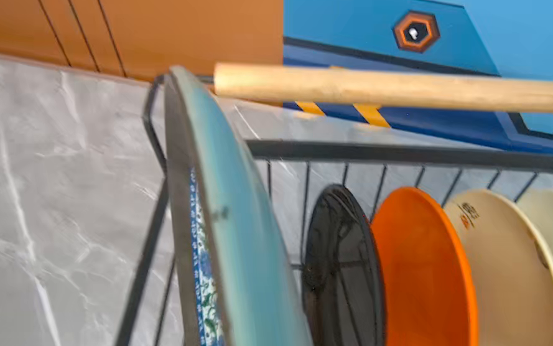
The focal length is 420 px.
Weighing point [308, 8] against point [4, 35] for camera distance, the nearer is point [308, 8].
Looking through the camera, point [529, 102] is about 23 cm away.
A straight line from point [226, 44] to point [81, 178] would be 20 cm long.
Point [72, 93] has a depth from the camera of 51 cm.
The 3D distance between point [4, 35] and point [4, 215] comes to 25 cm.
Along the camera's viewing axis, point [4, 215] is 42 cm out.
